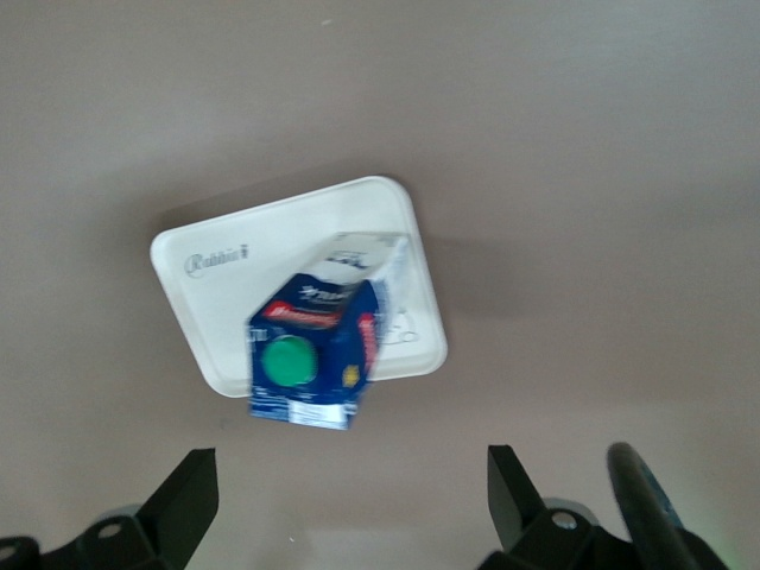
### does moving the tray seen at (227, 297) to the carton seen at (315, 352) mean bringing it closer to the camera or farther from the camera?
closer

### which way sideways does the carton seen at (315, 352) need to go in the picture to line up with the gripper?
right

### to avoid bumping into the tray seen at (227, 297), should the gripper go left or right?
right

